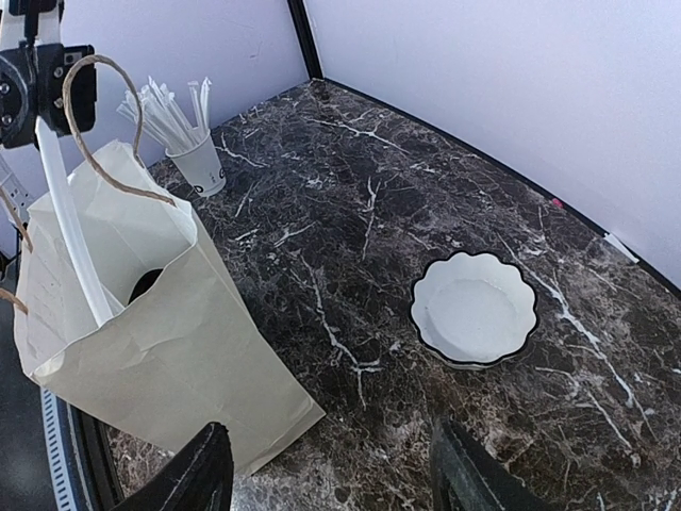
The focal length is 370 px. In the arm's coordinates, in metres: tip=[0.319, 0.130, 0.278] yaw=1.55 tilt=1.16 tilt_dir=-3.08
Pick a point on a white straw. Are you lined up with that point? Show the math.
White straw: pixel (70, 214)
Spot straight below the gripper: (384, 491)
Error right in the picture ≈ -0.137 m
Error up in the picture ≈ 0.099 m
Picture right, in the arm's axes = (cos(yaw), sin(yaw)) = (cos(1.55), sin(1.55)) = (0.021, 1.000)
Picture up, in the arm's axes = (-sin(yaw), cos(yaw)) = (-1.000, 0.021)
Move = error right × picture right + error up × picture up = -0.137 × (0.021, 1.000) + 0.099 × (-1.000, 0.021) = (-0.102, -0.135) m
Target = tip + move = (0.319, 0.130) + (-0.102, -0.135) = (0.217, -0.005) m
Distance to move = √((-0.102)² + (-0.135)²) = 0.169 m
Lined up (within 0.02 m)? 0.169 ≥ 0.02, so no
